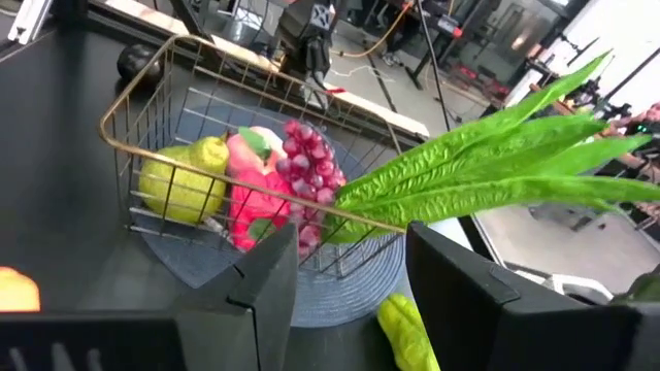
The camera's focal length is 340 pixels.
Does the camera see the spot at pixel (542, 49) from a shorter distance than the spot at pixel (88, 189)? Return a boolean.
False
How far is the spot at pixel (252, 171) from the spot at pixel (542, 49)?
The actual distance between the spot at pixel (252, 171) and the spot at pixel (542, 49) is close to 4.431 m.
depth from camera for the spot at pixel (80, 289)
From where the picture was taken, the spot at pixel (80, 289) is about 0.261 m away.
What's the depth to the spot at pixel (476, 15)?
The estimated depth of the spot at pixel (476, 15) from the camera is 4.262 m.
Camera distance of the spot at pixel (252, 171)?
The distance from the camera to the spot at pixel (252, 171) is 0.358 m.
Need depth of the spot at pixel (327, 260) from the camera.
The spot at pixel (327, 260) lies at roughly 0.396 m from the camera.
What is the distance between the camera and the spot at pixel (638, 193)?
The spot at pixel (638, 193) sits 0.195 m from the camera.
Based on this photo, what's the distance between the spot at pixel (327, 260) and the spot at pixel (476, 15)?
From the spot at pixel (327, 260) to the spot at pixel (476, 15) it is 4.870 m.
